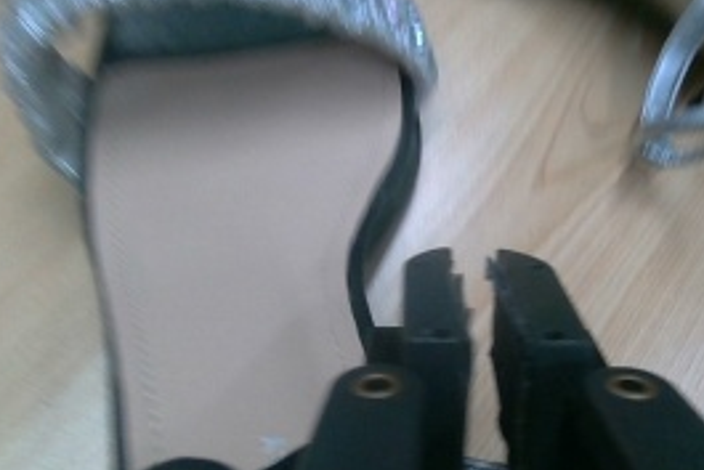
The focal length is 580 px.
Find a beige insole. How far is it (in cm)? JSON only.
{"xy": [243, 144], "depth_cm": 14.3}
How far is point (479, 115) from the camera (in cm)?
18.0
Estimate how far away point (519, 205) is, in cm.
17.1
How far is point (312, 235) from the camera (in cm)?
13.2
